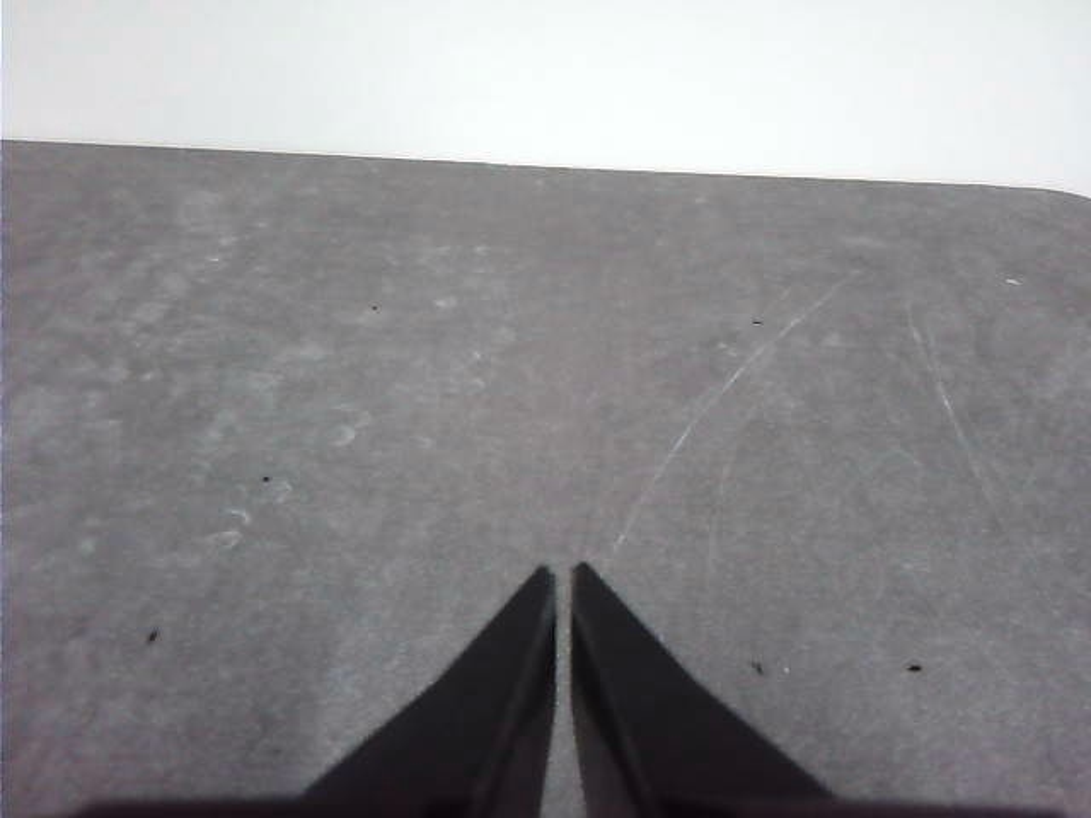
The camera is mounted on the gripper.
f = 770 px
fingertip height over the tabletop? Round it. 12 cm.
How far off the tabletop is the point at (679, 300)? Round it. 0 cm.
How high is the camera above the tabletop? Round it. 21 cm.
